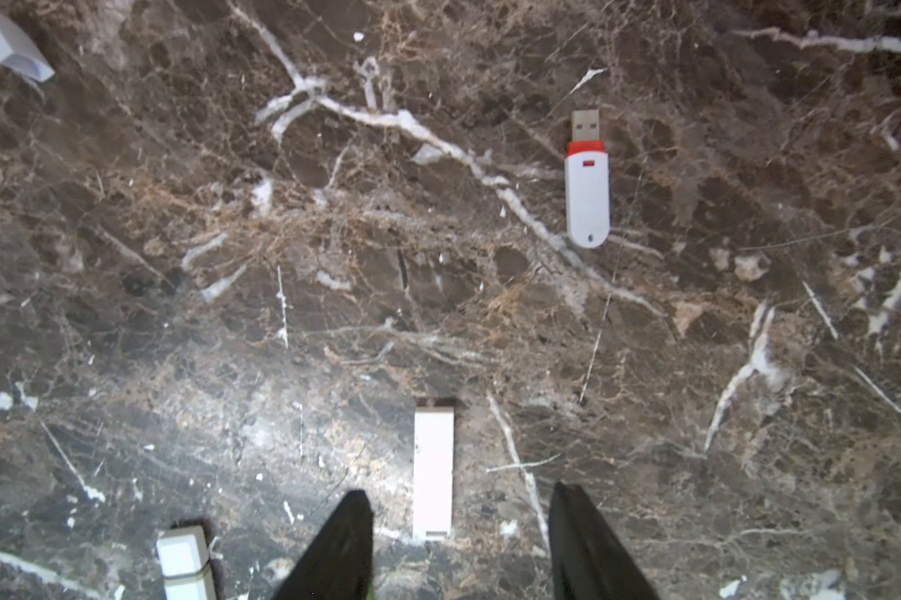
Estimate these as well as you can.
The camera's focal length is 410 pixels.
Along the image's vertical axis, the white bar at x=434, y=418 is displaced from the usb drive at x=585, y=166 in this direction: down.
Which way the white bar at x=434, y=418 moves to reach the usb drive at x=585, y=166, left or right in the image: right.
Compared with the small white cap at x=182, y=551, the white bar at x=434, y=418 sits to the right in the photo.
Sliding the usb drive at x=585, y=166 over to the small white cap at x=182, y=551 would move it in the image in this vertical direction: down.
